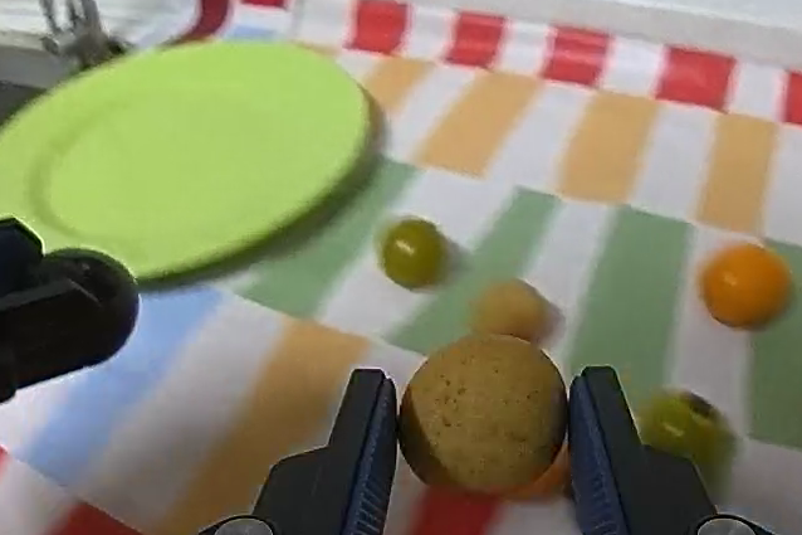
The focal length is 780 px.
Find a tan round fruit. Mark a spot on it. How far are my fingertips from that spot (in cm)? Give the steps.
Where the fingertips would meet: at (488, 396), depth: about 12.9 cm
Tan round fruit: at (487, 404), depth: about 11.7 cm
Ahead = object depth - fingertip depth = 11.7 - 12.9 = -1.2 cm
Right of the fingertips: about 0.0 cm
Down from the fingertips: about -0.2 cm
Total distance = sqrt(ahead^2 + right^2 + down^2) = sqrt((-1.2)^2 + 0.0^2 + (-0.2)^2) = 1.2 cm
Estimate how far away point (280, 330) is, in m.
0.29
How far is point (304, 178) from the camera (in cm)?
35.4
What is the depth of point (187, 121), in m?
0.42
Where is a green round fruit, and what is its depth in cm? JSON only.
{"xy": [410, 246], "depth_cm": 30.7}
